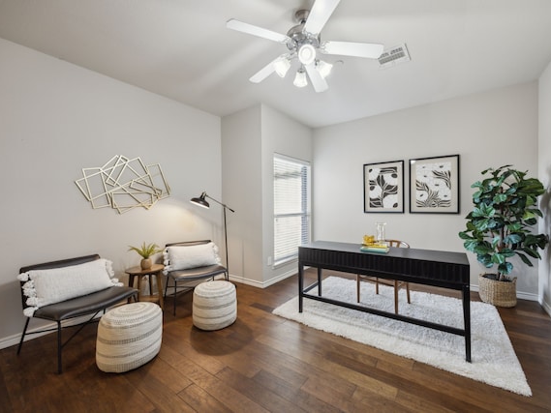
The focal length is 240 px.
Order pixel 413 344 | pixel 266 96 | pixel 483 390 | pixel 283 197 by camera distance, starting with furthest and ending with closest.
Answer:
pixel 283 197
pixel 266 96
pixel 413 344
pixel 483 390

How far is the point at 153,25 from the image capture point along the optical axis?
204 cm

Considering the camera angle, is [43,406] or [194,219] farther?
[194,219]

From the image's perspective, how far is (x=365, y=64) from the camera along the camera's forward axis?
99.0 inches

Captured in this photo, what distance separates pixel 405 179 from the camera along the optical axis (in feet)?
12.2

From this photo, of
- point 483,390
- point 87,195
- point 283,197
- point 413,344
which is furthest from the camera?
point 283,197

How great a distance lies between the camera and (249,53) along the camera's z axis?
235 centimetres

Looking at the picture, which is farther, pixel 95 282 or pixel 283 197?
pixel 283 197

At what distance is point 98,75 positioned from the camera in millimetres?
2764

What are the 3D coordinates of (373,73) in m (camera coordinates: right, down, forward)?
(1.11, -1.51, 2.68)

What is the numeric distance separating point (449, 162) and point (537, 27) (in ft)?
5.53

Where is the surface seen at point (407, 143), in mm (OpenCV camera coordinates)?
(2087, -990, 3712)

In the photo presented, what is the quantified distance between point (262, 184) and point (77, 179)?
2.13 metres

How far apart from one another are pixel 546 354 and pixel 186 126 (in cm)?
459

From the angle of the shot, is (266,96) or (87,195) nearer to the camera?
(87,195)

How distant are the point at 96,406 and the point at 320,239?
146 inches

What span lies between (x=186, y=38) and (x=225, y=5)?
1.79 feet

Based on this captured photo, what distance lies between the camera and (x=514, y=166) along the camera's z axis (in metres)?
2.97

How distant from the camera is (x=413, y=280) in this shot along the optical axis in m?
2.02

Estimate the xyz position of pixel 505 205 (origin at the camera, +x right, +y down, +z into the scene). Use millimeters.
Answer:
(2647, -9, 2650)

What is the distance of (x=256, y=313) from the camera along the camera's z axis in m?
2.77

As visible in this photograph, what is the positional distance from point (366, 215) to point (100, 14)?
4.04 metres

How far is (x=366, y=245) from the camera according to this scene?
2437 millimetres
